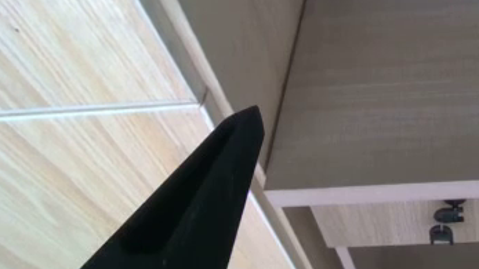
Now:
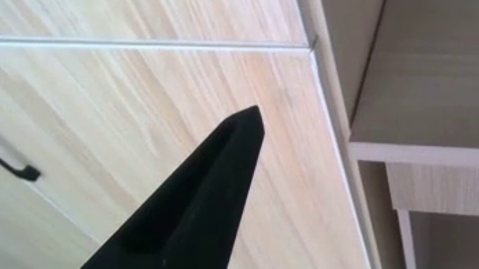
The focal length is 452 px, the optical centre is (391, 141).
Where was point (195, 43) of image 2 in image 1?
[69, 109]
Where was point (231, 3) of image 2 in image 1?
[99, 65]
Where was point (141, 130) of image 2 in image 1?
[32, 202]
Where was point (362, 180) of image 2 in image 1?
[291, 224]
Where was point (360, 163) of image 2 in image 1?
[285, 209]
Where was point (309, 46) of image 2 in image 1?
[198, 101]
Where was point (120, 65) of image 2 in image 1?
out of view
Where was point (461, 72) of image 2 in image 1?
[379, 101]
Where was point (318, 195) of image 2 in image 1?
[244, 244]
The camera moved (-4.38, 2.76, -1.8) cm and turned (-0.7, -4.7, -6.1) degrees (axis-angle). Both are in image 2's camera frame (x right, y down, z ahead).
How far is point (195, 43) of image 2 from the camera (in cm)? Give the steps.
Match in image 1: (69, 109)
Lens distortion: small
With the camera's turn undone = (69, 109) rotated by (0.7, 4.7, 6.1) degrees = (127, 75)
Parallax in x = 127 - 195 = -68 px
Pixels from centre = 127 - 391 = -264 px
Depth = (focal length × move right - pixels from centre × move ahead) / parallax = (452 × (-4.38) - (-264) × (-1.8)) / (-68) = (-1979.76 - 475.2) / (-68) = -2454.96 / (-68) = 36.1 cm
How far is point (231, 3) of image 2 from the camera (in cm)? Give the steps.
Match in image 1: (99, 65)
Lens distortion: small
With the camera's turn undone = (99, 65) rotated by (0.7, 4.7, 6.1) degrees = (158, 36)
Parallax in x = 158 - 231 = -73 px
Pixels from centre = 158 - 391 = -233 px
Depth = (focal length × move right - pixels from centre × move ahead) / parallax = (452 × (-4.38) - (-233) × (-1.8)) / (-73) = (-1979.76 - 419.4) / (-73) = -2399.16 / (-73) = 32.9 cm
